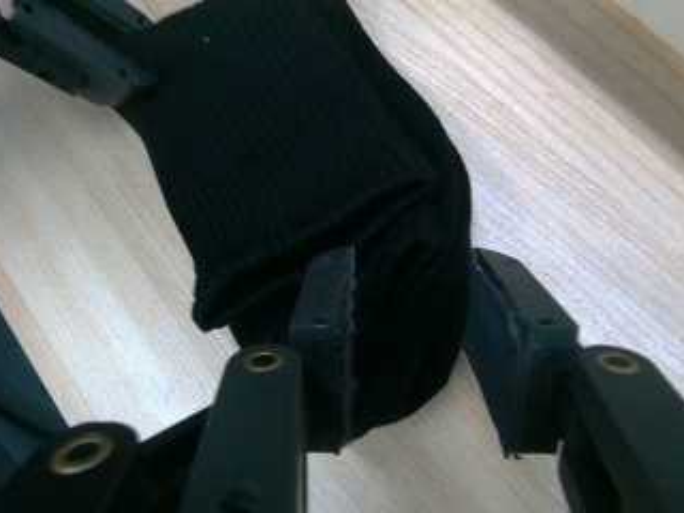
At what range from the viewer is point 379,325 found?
108 mm

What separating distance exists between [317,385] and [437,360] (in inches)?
1.85

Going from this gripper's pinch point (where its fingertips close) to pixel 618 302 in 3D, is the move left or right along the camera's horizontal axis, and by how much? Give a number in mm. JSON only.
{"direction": "right", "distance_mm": 62}

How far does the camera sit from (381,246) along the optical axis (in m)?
0.11

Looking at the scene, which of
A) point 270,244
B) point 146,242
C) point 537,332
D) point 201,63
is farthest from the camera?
point 146,242

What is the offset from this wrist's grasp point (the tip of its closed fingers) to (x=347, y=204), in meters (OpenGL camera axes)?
(-0.014, 0.020, -0.006)

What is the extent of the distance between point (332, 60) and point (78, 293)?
121 millimetres

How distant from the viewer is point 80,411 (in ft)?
0.53

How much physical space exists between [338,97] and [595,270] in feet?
0.29

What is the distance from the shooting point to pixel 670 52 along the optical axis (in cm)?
13.5

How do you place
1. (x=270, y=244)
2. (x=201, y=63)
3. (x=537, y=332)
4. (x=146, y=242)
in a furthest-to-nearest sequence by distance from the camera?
(x=146, y=242)
(x=201, y=63)
(x=270, y=244)
(x=537, y=332)

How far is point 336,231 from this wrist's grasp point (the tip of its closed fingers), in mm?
23

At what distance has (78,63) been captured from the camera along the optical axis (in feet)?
0.47

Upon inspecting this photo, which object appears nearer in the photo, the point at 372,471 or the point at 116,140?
the point at 372,471

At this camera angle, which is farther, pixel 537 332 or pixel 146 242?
pixel 146 242

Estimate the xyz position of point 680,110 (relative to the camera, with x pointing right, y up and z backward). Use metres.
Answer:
(0.101, 0.044, -0.131)

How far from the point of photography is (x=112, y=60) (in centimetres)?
14.7

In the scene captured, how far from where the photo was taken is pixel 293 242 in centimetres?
11.9

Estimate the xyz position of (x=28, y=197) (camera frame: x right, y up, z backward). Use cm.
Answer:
(-12.1, 2.3, -18.6)

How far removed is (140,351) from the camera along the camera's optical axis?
161 millimetres

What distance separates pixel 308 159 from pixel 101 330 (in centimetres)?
9.8

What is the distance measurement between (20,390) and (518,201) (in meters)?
0.24

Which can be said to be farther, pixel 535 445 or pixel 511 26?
pixel 511 26

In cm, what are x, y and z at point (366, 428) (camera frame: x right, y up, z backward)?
(0.6, -4.3, -11.7)

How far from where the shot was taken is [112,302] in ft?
0.55

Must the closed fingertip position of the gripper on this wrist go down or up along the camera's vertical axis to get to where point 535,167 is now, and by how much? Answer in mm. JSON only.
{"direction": "up", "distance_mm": 34}
